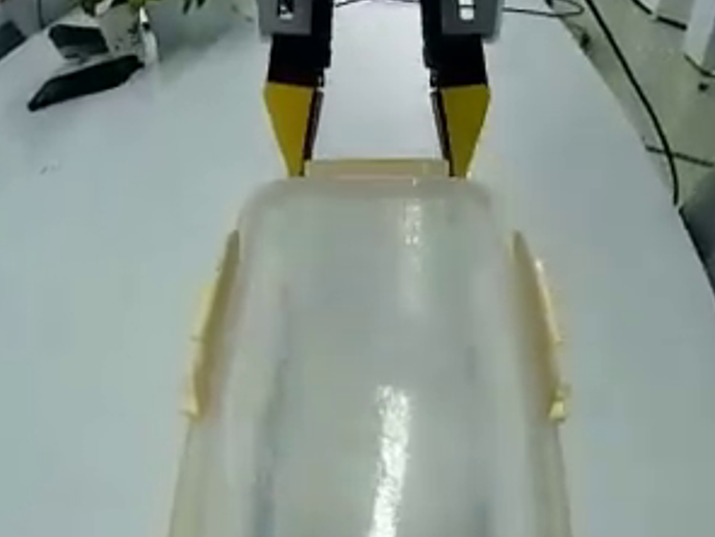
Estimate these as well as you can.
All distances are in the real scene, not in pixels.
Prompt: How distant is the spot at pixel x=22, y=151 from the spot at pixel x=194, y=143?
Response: 260 mm.

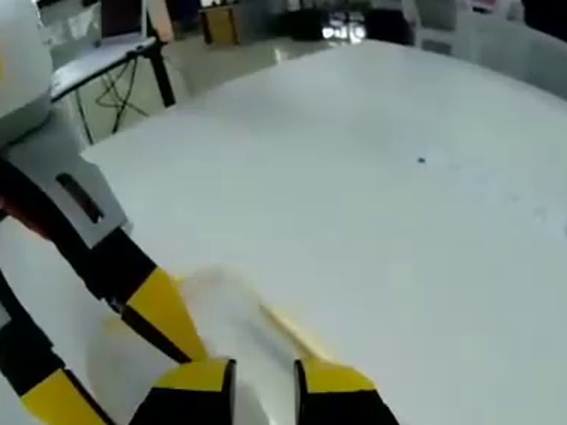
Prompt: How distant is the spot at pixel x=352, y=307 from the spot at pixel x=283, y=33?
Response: 5316 mm.

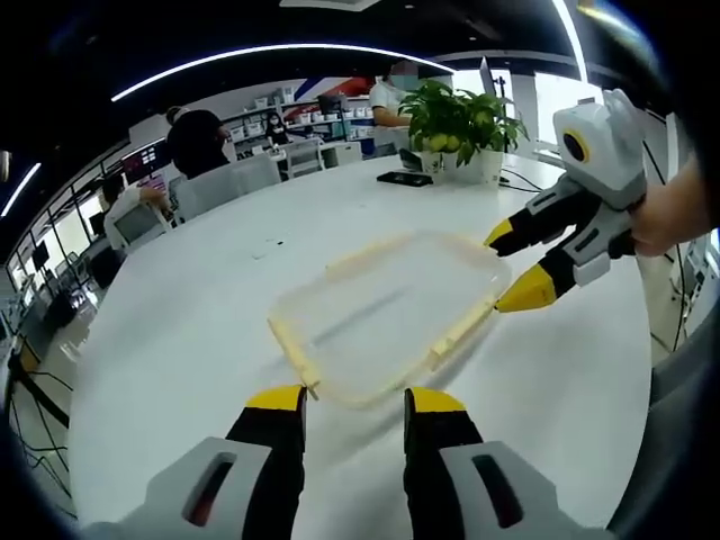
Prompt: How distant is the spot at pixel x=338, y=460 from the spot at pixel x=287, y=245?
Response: 341 mm.

